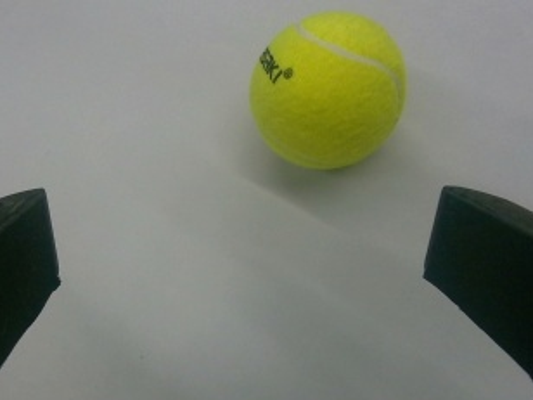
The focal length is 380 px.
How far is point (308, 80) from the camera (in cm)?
13.9
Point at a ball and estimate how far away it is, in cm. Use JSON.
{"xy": [327, 87], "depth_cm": 13.7}
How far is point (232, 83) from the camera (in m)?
0.225
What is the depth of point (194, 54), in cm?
24.2
